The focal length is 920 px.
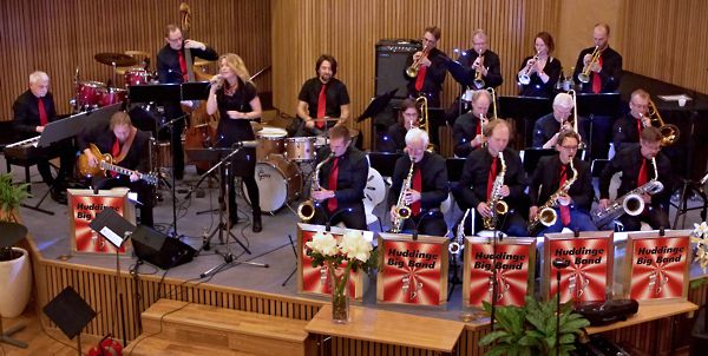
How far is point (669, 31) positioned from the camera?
9.44 metres

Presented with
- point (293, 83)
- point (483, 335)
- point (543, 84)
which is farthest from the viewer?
point (293, 83)

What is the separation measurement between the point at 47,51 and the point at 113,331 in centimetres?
561

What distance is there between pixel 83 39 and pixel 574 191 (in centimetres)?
735

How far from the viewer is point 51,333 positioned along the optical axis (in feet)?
24.6

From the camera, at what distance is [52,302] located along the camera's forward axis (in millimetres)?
6520

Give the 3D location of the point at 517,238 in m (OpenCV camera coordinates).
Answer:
(1.13, 0.42, 6.39)

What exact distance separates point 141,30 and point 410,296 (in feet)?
23.6

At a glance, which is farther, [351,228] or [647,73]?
[647,73]

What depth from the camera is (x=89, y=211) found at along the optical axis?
291 inches

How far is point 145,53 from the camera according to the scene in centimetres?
1188

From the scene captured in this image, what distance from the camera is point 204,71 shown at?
38.2 ft

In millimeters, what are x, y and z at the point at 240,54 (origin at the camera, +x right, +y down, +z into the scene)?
(-1628, -1763, 13172)

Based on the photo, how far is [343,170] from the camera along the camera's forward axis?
720 cm

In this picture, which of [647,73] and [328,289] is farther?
[647,73]

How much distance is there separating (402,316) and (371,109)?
97.6 inches

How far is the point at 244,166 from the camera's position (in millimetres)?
7848

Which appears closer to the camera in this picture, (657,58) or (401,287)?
(401,287)

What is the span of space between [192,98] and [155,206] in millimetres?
1176

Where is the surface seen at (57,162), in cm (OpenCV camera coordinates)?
(-330, -18, 1024)

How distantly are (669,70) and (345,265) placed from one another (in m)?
4.77

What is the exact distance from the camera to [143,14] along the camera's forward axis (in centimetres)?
1230

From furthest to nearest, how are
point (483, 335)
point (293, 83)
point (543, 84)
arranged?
point (293, 83)
point (543, 84)
point (483, 335)
